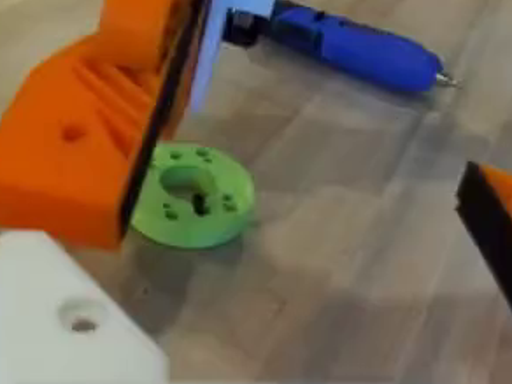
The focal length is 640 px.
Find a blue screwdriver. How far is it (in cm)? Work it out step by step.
Pixel: (360, 46)
Edges: (349, 73), (366, 27)
Size in the image = √((366 − 349)² + (73 − 27)²) = 49 px
Actual size ≈ 4.3 cm
Depth = focal length × actual size / size in the image = 640 × 4.3 / 49 = 56.2 cm
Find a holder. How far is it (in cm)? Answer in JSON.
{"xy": [69, 353], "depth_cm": 9.7}
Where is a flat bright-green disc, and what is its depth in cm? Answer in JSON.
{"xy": [193, 197], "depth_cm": 40.4}
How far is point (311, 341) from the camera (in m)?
0.352
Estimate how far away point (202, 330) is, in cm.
35.1
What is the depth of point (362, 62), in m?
0.568
